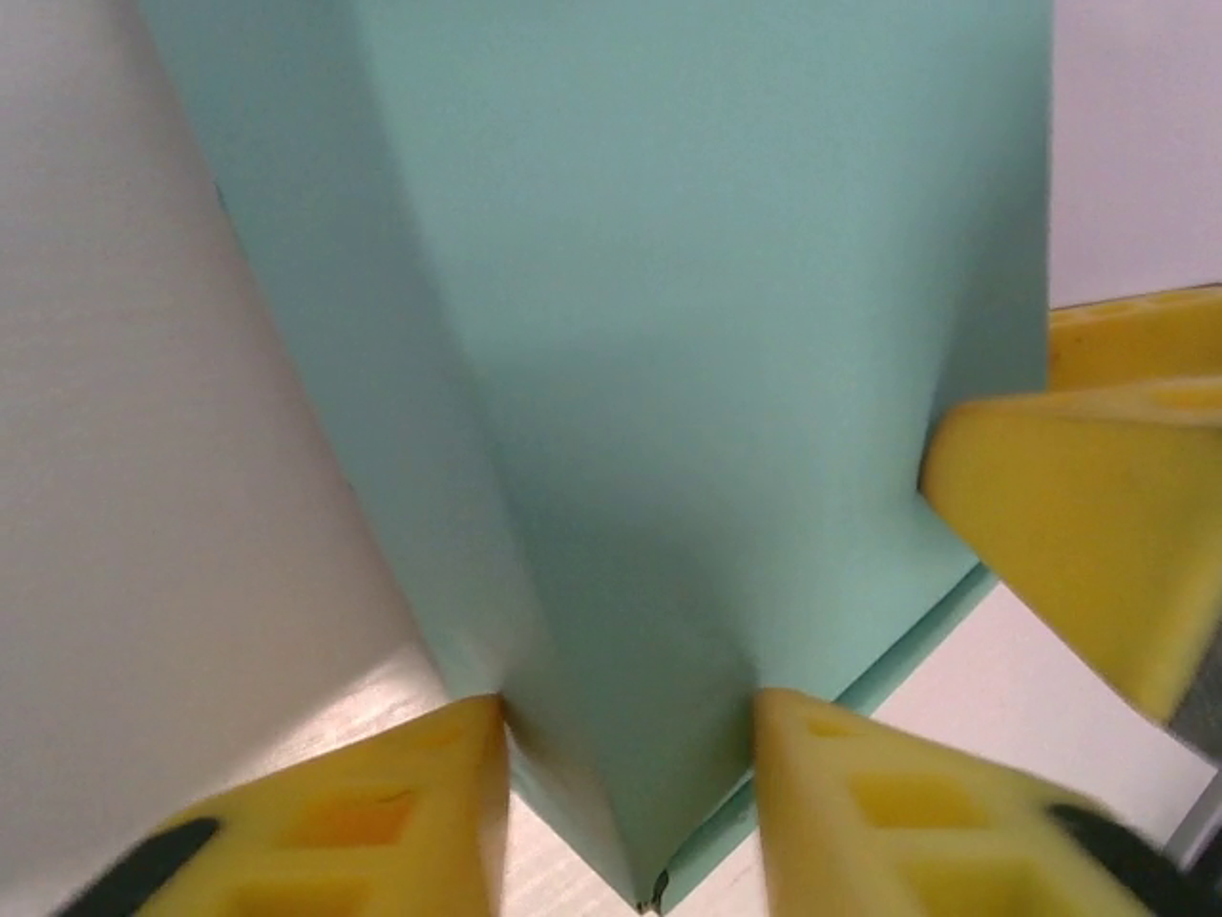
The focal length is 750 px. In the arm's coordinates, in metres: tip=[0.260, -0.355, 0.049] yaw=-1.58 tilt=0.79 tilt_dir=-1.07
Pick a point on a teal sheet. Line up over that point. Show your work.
Teal sheet: at (638, 281)
Where the gripper would land: (620, 736)
Error right in the picture ~ -0.009 m, after correcting for the viewing angle (in raw pixels, the point is right of the landing spot)
Error up in the picture ~ 0.054 m
Picture right, in the arm's axes = (cos(yaw), sin(yaw)) = (cos(-1.58), sin(-1.58)) = (-0.009, -1.000)
Picture up, in the arm's axes = (-sin(yaw), cos(yaw)) = (1.000, -0.009)
Move = error right * picture right + error up * picture up = -0.009 * (-0.009, -1.000) + 0.054 * (1.000, -0.009) = (0.054, 0.009) m
Target = tip + move = (0.260, -0.355) + (0.054, 0.009) = (0.314, -0.346) m
Distance to move = sqrt(0.054**2 + 0.009**2) = 0.055 m
Already lined up (within 0.02 m)? 0.055 >= 0.02, so no
